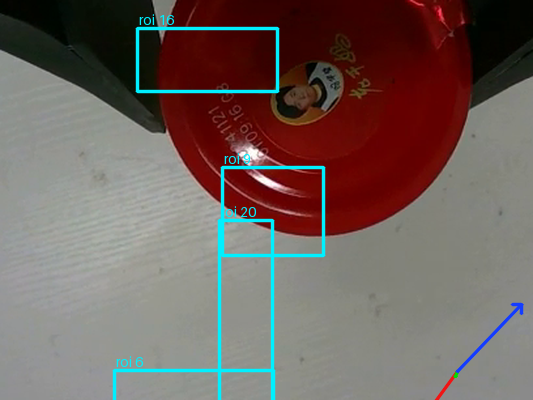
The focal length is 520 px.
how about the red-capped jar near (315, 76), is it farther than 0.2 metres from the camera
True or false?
False.
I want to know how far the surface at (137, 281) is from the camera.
I'd say 0.247 metres.
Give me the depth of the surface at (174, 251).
Close to 0.246 metres.
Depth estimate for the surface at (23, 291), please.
0.245 metres from the camera.
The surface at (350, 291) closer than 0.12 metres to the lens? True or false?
False.
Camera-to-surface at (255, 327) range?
It's roughly 0.254 metres from the lens.
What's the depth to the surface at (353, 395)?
It's 0.262 metres away.
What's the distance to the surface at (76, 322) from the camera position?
The camera is 0.249 metres from the surface at (76, 322).
